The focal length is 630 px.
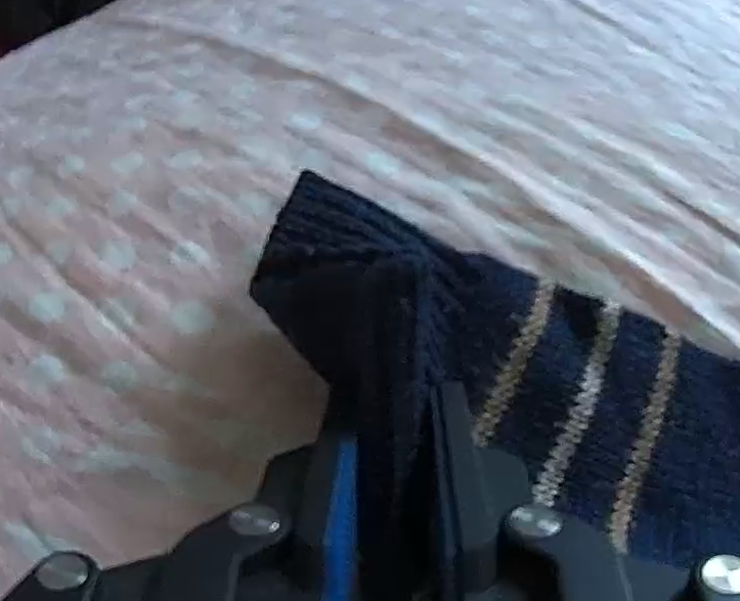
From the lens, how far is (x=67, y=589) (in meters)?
0.065

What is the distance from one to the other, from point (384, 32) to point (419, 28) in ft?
0.048

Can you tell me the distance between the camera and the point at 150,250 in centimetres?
15.7

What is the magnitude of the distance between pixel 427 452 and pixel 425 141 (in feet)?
0.356

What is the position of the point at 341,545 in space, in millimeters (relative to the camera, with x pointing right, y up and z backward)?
(-4, -33, -80)

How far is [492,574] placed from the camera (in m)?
0.073

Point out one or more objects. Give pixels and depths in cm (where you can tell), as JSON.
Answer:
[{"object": "sleeve cuff", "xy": [348, 261]}, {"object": "bed", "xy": [618, 36], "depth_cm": 23.2}]

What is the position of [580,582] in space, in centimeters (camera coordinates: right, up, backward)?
(2.4, -3.4, -6.6)

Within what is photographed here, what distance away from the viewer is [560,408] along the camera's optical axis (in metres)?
0.135

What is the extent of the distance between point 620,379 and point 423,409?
5.8 cm

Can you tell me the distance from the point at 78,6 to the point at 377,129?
4.323 feet

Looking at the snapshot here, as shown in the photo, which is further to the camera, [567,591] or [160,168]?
[160,168]

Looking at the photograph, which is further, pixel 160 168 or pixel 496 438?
pixel 160 168

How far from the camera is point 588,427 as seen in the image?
5.20 inches

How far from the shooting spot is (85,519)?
112 millimetres

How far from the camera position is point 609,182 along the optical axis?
0.176m

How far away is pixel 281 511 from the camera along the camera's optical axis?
0.083 meters

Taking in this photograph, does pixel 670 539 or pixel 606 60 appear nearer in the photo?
pixel 670 539
